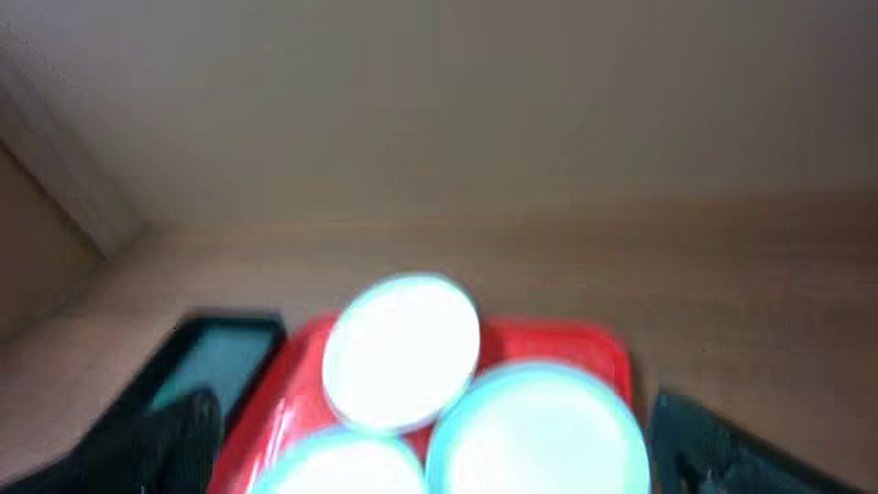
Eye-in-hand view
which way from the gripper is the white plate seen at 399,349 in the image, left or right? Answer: left
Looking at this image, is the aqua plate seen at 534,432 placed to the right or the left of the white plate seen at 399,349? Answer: right
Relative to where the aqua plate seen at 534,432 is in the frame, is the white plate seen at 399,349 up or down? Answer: up
